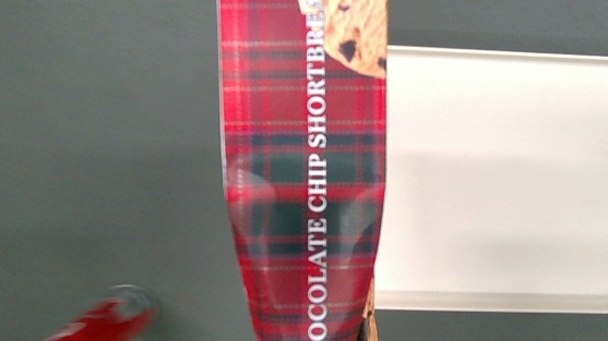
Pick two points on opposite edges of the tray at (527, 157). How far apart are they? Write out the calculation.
Physical size ≈ 27.4 cm
Edge pixels: (521, 311), (534, 55)
Size in pixels = sqrt((534 - 521)^2 + (311 - 55)^2) = 256 px
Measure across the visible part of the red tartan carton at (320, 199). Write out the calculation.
Physical size ≈ 3.3 cm
Edge pixels: (227, 199), (382, 199)
Size in pixels = 382 - 227 = 155 px
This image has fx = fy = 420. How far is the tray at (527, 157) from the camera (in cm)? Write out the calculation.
Depth = focal length * physical size / size in pixels = 420 * 27.4 / 256 = 45.0 cm
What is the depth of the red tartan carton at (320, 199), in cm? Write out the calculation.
Depth = focal length * physical size / size in pixels = 420 * 3.3 / 155 = 8.9 cm
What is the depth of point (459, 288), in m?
0.465
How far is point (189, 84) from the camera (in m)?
0.417
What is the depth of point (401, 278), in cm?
46.1
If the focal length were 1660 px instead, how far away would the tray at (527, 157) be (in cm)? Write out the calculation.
Depth = focal length * physical size / size in pixels = 1660 * 27.4 / 256 = 177.7 cm
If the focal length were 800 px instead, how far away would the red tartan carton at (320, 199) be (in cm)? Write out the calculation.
Depth = focal length * physical size / size in pixels = 800 * 3.3 / 155 = 17.0 cm
